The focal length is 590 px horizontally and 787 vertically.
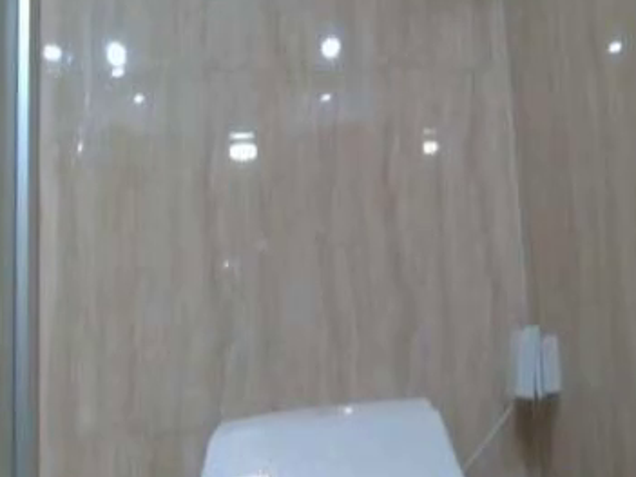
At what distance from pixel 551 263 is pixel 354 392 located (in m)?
0.472

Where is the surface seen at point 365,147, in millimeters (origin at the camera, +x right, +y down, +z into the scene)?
(117, -159, 1394)

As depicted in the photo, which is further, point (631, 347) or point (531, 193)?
point (531, 193)

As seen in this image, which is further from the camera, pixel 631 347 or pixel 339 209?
pixel 339 209

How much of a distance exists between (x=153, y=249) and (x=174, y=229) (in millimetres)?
56

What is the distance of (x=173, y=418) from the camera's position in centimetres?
125.7

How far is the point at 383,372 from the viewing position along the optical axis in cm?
129.1

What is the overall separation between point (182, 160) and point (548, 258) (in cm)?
82.4

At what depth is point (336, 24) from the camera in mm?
1449

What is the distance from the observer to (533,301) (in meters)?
1.288

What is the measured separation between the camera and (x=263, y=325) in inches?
51.27

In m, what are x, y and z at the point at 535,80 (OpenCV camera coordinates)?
(0.484, -0.262, 1.279)

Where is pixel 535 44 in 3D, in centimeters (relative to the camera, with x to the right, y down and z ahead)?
(48.2, -32.0, 127.6)

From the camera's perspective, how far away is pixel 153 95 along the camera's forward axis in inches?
55.06

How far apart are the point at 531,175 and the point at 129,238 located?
0.896 meters

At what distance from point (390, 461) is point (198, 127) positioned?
79.6cm

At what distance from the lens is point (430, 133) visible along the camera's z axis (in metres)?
1.406

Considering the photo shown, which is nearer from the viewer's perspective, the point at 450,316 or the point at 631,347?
the point at 631,347

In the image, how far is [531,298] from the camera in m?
1.300

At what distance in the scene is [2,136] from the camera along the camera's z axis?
134.7 centimetres

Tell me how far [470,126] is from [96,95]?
85.9 cm
